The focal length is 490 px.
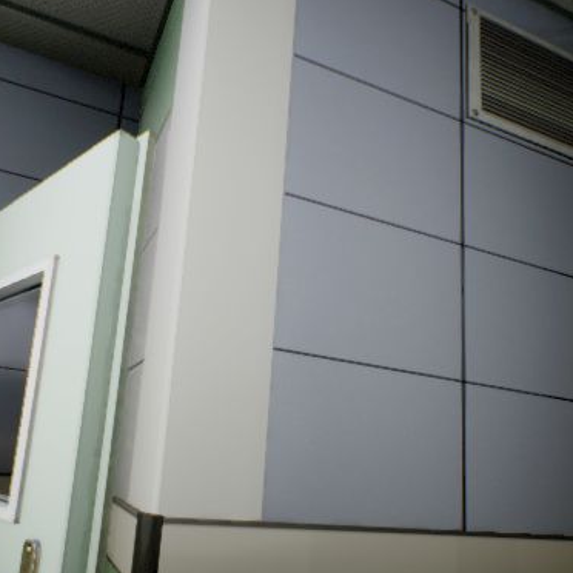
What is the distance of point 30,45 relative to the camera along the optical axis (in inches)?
102

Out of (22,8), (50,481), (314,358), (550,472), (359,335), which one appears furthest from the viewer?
(22,8)

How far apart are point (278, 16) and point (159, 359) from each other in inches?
45.5

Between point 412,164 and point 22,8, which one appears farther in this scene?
point 22,8

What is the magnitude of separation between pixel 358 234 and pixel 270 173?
36cm

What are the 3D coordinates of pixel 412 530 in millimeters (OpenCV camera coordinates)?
(361, 714, 1413)

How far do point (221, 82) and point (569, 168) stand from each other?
5.05 feet

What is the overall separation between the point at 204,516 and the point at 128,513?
0.22 metres

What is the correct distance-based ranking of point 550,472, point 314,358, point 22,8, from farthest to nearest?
point 22,8 > point 550,472 > point 314,358

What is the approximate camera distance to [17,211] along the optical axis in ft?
4.93

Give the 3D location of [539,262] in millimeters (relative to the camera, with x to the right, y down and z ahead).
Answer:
(933, -64, 2084)

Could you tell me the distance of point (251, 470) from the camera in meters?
1.25

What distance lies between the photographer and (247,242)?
1.44 m

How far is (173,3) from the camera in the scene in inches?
94.7

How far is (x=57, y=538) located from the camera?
901mm

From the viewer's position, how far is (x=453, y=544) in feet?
4.83

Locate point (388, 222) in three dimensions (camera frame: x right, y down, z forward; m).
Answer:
(0.32, -0.19, 1.77)

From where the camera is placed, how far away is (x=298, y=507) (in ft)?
4.31

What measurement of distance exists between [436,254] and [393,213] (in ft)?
0.70

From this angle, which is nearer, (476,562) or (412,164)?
(476,562)

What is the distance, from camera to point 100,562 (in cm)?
90

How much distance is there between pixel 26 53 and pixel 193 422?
2390 millimetres

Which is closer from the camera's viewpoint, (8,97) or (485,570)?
(485,570)
